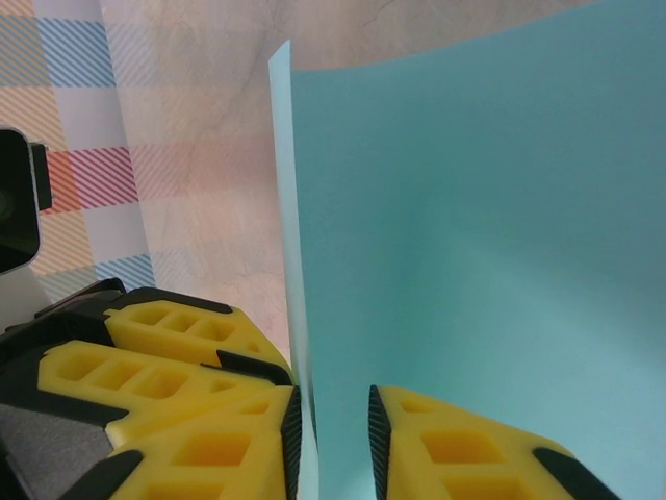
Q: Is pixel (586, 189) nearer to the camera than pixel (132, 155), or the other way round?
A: Pixel (586, 189).
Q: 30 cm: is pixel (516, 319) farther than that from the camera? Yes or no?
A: No.
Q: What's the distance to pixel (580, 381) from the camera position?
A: 10.4 cm.
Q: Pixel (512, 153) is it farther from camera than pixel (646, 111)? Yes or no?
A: Yes.
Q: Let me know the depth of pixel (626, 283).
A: 9.1 cm.
